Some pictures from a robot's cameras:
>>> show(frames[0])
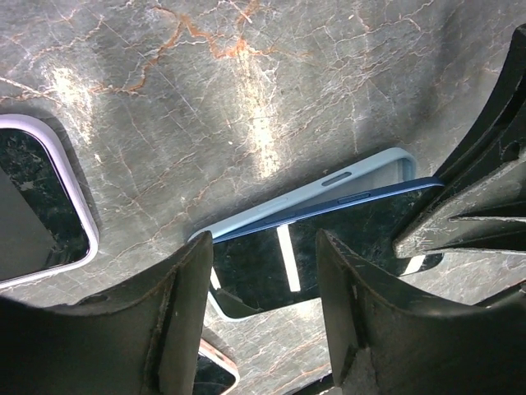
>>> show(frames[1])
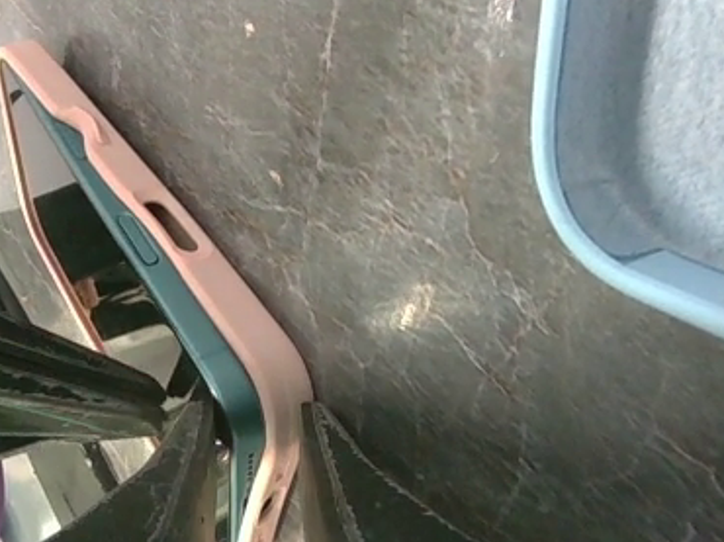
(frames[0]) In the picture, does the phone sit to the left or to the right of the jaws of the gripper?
Left
